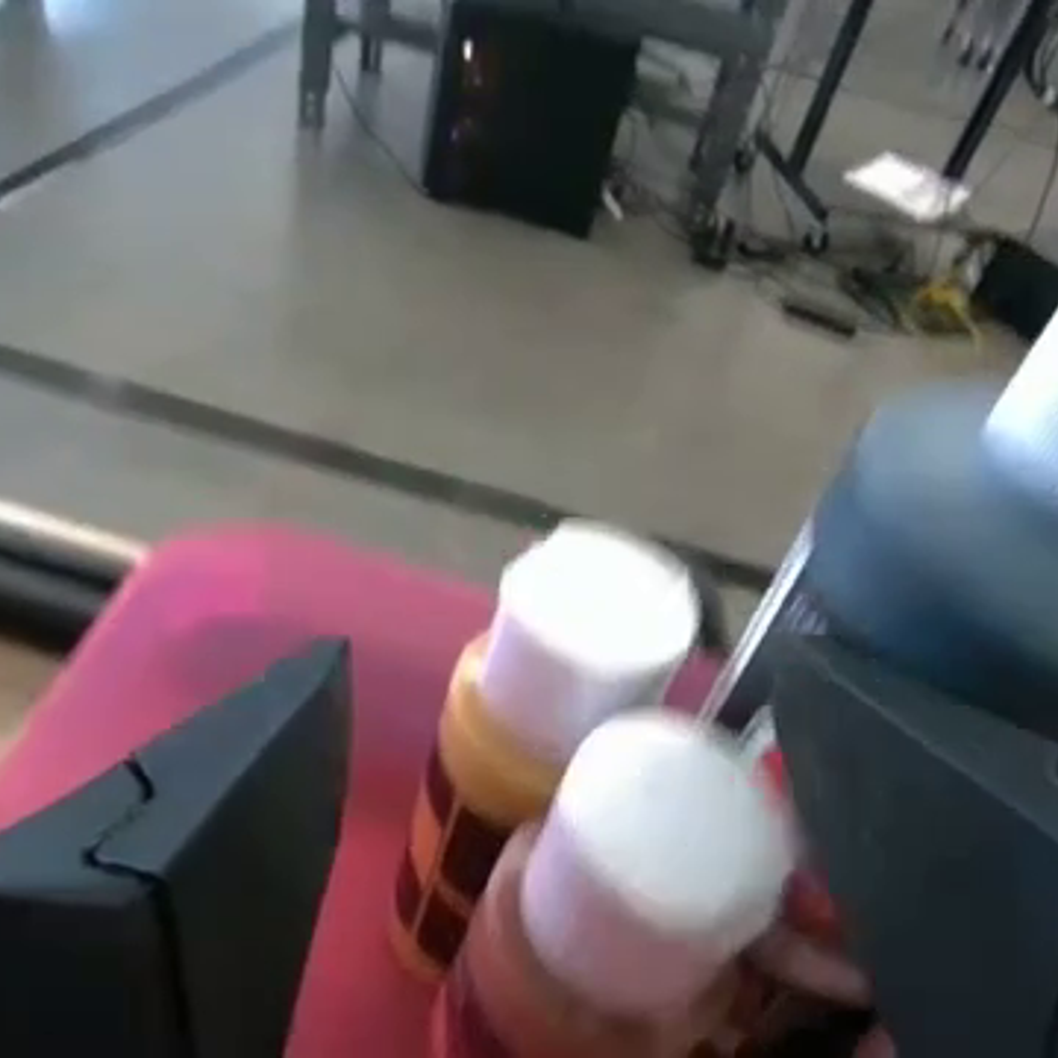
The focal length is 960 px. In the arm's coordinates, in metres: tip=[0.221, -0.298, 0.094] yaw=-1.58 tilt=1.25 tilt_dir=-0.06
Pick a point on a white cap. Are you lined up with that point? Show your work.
White cap: pixel (659, 862)
Where the gripper would land, going straight down: (544, 812)
Offset right in the picture ~ 0.007 m
Offset up in the picture ~ -0.018 m
Picture right, in the arm's axes = (cos(yaw), sin(yaw)) = (cos(-1.58), sin(-1.58)) = (-0.009, -1.000)
Picture up, in the arm's axes = (-sin(yaw), cos(yaw)) = (1.000, -0.009)
Move = offset right * picture right + offset up * picture up = 0.007 * (-0.009, -1.000) + (-0.018) * (1.000, -0.009) = (-0.018, -0.007) m
Target = tip + move = (0.221, -0.298) + (-0.018, -0.007) = (0.203, -0.305) m
Distance to move = sqrt((-0.018)**2 + (-0.007)**2) = 0.019 m
Lined up (within 0.02 m)? 0.019 < 0.02, so yes
